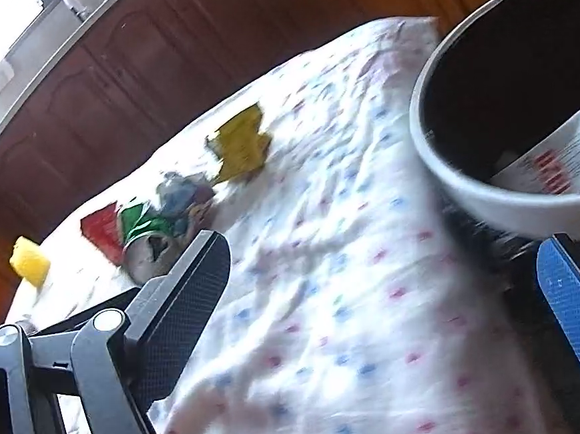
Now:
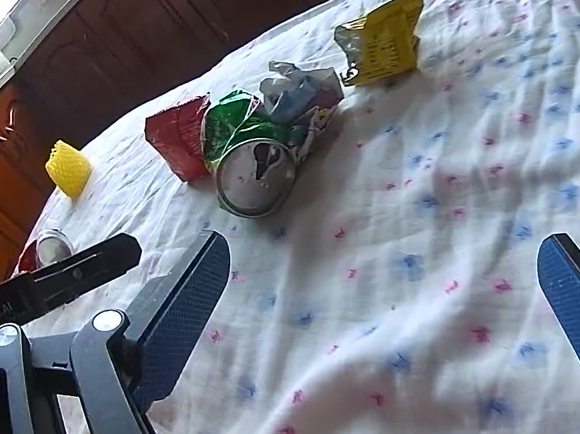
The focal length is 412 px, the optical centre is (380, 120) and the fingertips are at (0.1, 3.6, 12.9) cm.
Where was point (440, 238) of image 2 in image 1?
[261, 296]
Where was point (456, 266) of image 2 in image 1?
[267, 315]
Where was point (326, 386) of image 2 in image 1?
[190, 400]
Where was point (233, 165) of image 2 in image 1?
[134, 254]
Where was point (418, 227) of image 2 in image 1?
[249, 289]
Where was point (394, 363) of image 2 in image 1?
[224, 382]
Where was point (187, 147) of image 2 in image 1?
[111, 240]
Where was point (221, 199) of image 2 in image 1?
[131, 279]
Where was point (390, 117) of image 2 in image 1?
[245, 206]
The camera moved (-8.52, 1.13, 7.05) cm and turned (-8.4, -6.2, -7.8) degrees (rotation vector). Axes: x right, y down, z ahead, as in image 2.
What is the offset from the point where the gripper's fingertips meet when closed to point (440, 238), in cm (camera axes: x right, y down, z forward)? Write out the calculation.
In image 1: (261, 296)
Lens distortion: too large to triangulate
Depth by eye ≈ 17.6 cm
Right of the camera ≈ 2.7 cm
Down from the camera ≈ 5.2 cm
Offset = (right, down, depth) − fingertips = (2.7, 5.2, 17.6) − (0.1, 3.6, 12.9) = (2.6, 1.6, 4.7) cm
Between the fingers? no
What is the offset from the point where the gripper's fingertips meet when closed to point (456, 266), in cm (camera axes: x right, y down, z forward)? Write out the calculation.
In image 1: (267, 315)
Lens distortion: too large to triangulate
Depth by eye ≈ 16.2 cm
Right of the camera ≈ 3.1 cm
Down from the camera ≈ 6.1 cm
Offset = (right, down, depth) − fingertips = (3.1, 6.1, 16.2) − (0.1, 3.6, 12.9) = (3.0, 2.5, 3.3) cm
Between the fingers? no
